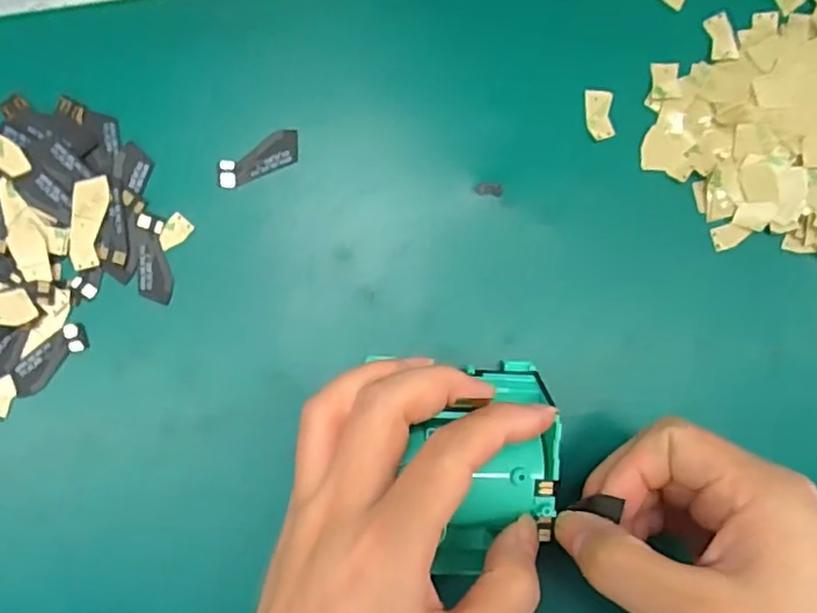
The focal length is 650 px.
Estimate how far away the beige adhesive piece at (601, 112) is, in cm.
27.2
